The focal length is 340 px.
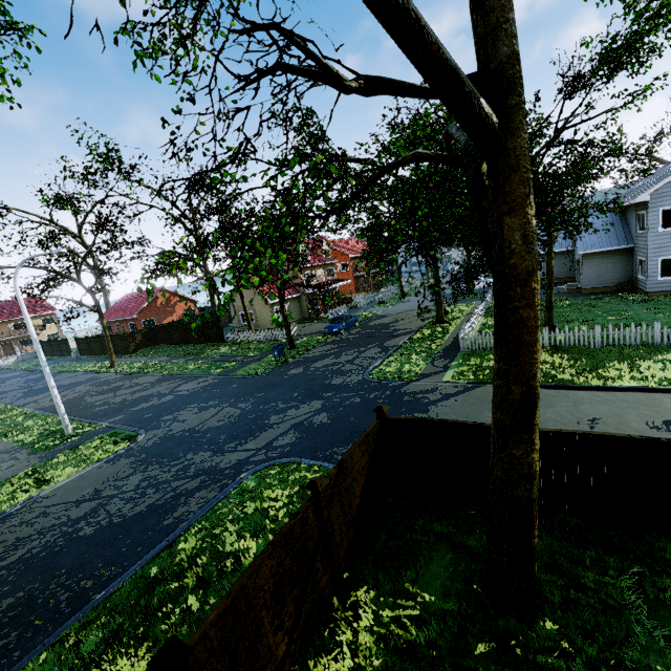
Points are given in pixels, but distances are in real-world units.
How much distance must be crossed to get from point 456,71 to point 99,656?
1011cm

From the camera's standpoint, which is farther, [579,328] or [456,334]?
[456,334]

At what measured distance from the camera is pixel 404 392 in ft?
48.0

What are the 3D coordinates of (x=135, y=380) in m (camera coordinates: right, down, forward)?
(-15.44, 3.44, 25.94)

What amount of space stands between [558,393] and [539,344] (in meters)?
9.63

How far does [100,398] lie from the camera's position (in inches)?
881

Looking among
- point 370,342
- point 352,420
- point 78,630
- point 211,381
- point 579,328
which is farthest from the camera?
point 370,342

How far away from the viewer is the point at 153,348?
38.5 metres

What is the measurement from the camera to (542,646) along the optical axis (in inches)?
183

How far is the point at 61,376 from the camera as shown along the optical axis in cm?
3278

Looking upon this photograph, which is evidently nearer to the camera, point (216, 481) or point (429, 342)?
point (216, 481)

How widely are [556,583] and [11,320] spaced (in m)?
78.0

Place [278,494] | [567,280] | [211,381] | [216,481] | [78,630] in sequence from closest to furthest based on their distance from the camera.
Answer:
[78,630] < [278,494] < [216,481] < [211,381] < [567,280]

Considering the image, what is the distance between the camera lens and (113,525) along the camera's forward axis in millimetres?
9266

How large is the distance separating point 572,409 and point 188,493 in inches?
491

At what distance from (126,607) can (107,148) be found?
37.9 meters

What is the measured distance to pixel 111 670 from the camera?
5.56 meters

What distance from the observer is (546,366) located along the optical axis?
14.2 meters

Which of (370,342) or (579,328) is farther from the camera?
(370,342)

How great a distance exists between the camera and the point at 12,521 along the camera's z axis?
33.9ft

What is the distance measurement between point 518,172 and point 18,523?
1537cm

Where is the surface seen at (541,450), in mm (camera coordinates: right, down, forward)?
(3955, 2204, 6441)

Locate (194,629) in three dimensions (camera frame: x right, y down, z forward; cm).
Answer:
(-249, 520, 593)
